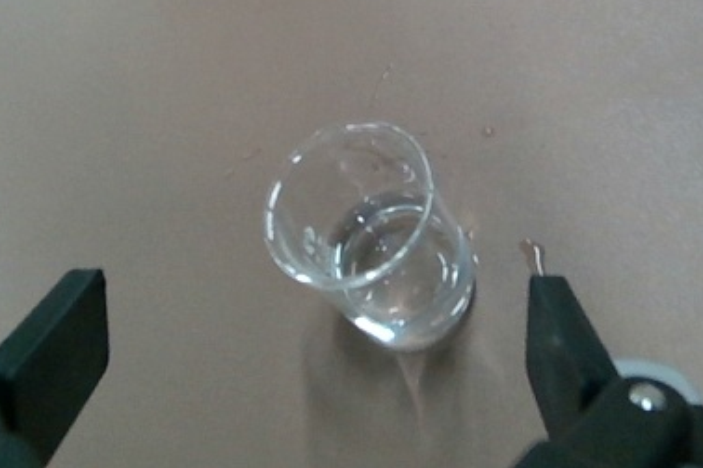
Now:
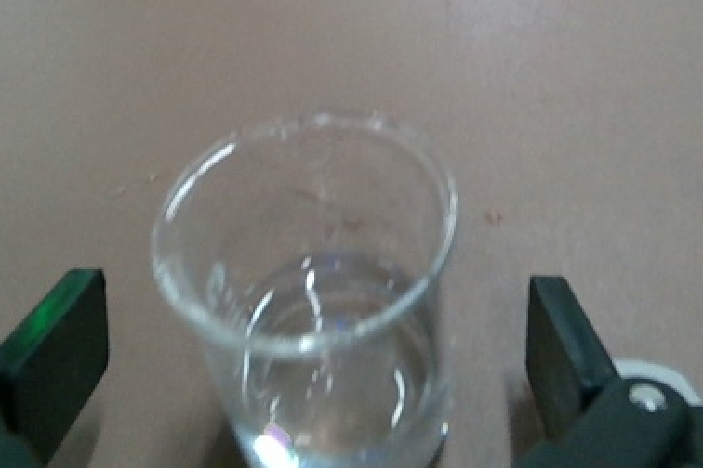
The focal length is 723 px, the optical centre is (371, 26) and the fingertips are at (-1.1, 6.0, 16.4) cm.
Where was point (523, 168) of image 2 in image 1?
[506, 87]
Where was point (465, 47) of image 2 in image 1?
out of view
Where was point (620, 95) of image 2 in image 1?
[577, 7]
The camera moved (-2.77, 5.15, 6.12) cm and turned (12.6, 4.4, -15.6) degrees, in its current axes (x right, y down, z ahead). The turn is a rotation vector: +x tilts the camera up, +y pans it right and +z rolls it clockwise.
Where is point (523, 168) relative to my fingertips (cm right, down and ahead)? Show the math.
Match in image 1: (506, 87)
Lens distortion: small
Corrected for the turn = (506, 87) rotated by (-12.6, -4.4, 15.6) degrees = (411, 278)
Parallax in x = 411 − 523 = -112 px
Pixels from centre = 411 − 371 = 40 px
Depth = (focal length × move right − pixels from centre × move ahead) ÷ parallax = (723 × (-2.77) − 40 × 6.12) ÷ (-112) = (-2002.71 − 244.8) ÷ (-112) = -2247.51 ÷ (-112) = 20.1 cm
Right of the camera = (x − centre x) × depth ÷ focal length = (523 − 371) × 20.1 ÷ 723 = 4.2 cm
Down from the camera = (y − centre y) × depth ÷ focal length = (168 − 26) × 20.1 ÷ 723 = 3.9 cm
From the fingertips = (right, down, depth) − fingertips = (4.2, 3.9, 20.1) − (-1.1, 6.0, 16.4) = (5.3, -2.1, 3.7) cm
Between the fingers? no
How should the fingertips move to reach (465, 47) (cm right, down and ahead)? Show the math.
Match in image 1: out of view, so can't triangulate
Depth ≈ 24.5 cm
Right of the camera = (x − centre x) × depth ÷ focal length = (465 − 371) × 24.5 ÷ 723 = 3.2 cm
Down from the camera = (y − centre y) × depth ÷ focal length = (47 − 26) × 24.5 ÷ 723 = 0.7 cm
From the fingertips = (right, down, depth) − fingertips = (3.2, 0.7, 24.5) − (-1.1, 6.0, 16.4) = (4.3, -5.3, 8.1) cm
Between the fingers? no
